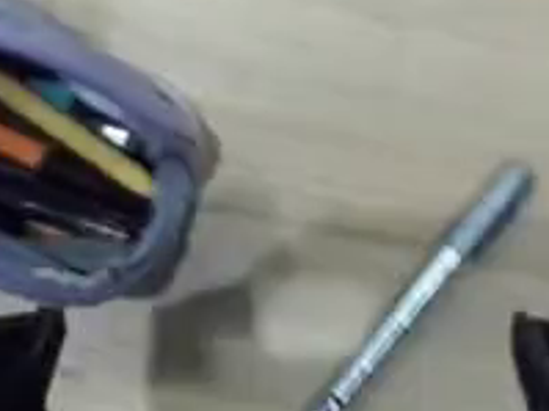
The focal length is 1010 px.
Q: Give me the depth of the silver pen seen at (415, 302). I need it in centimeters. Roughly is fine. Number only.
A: 40
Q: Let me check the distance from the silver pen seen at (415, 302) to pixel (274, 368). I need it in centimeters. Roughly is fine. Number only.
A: 6
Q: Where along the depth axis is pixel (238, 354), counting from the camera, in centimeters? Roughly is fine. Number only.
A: 41
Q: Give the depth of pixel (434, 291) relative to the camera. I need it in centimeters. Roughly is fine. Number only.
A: 40
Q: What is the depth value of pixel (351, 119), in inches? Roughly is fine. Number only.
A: 16
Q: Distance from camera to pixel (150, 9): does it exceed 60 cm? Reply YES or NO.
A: NO
